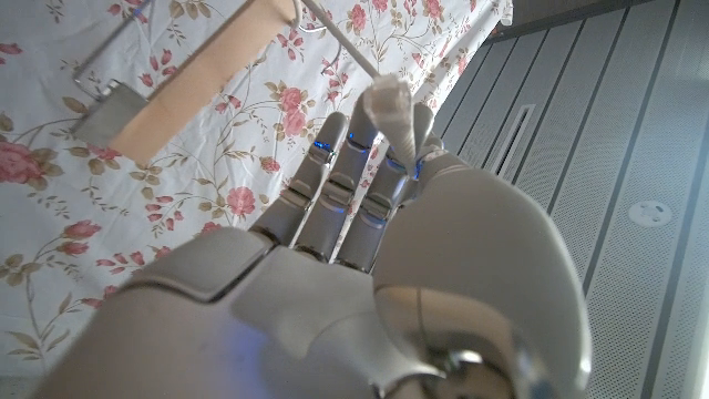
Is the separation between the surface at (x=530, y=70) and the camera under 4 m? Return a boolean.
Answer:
true
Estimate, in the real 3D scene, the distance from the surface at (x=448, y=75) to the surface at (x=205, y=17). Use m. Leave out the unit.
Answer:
0.7
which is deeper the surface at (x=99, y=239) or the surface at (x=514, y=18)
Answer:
surface at (x=514, y=18)
